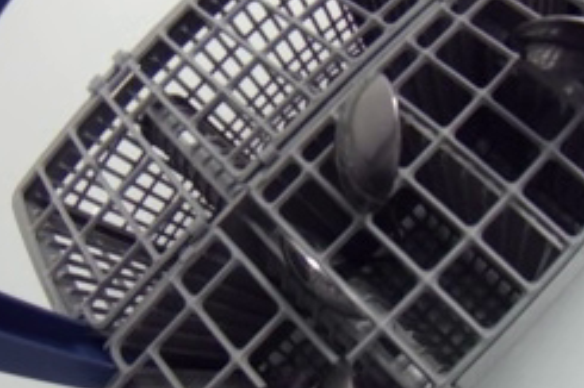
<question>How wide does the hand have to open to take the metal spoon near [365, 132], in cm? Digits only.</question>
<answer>1.4</answer>
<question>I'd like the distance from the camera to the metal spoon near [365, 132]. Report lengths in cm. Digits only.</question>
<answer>11.0</answer>
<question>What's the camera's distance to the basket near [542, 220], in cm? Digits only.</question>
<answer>11.5</answer>
